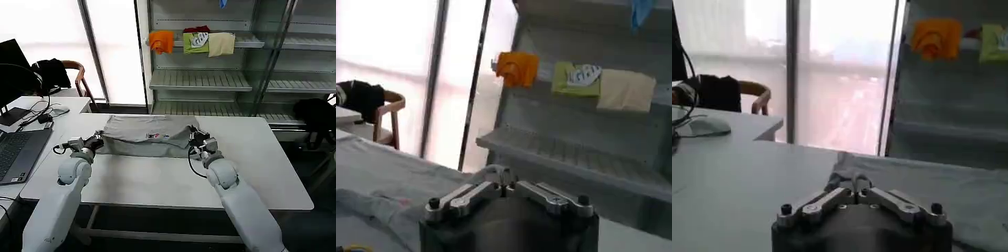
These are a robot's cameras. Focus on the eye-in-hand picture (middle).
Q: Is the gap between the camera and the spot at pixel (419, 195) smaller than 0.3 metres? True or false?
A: False.
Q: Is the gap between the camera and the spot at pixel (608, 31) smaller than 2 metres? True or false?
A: True.
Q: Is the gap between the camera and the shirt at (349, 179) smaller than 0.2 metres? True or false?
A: False.
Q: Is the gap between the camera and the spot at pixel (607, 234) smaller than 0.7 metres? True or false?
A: True.
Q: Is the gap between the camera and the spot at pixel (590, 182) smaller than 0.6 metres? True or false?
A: False.
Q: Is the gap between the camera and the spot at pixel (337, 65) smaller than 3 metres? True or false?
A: True.
